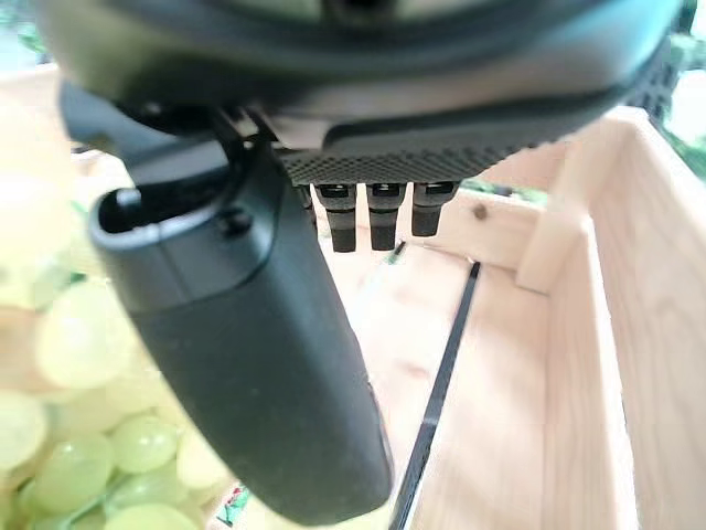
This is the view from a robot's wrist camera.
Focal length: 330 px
Between point <221, 431> and point <471, 477>, how much farther out is the latter?
[a] 5 inches
[b] 2 inches
[a] 5 inches

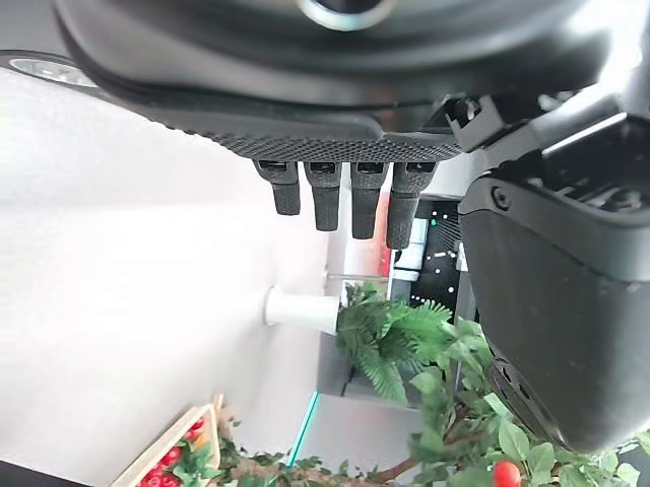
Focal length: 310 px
Between point <76, 405> and point <171, 242>, how much farther out is the latter?
[a] 1 inch
[b] 2 inches
[c] 5 inches
[d] 10 inches
[d] 10 inches

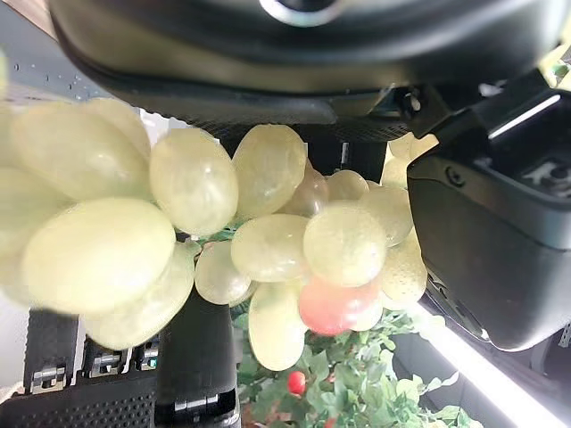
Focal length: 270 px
Between point <238, 20> and point <252, 315>, how much farther out is the latter (inches)? A rough figure will do.
2 inches

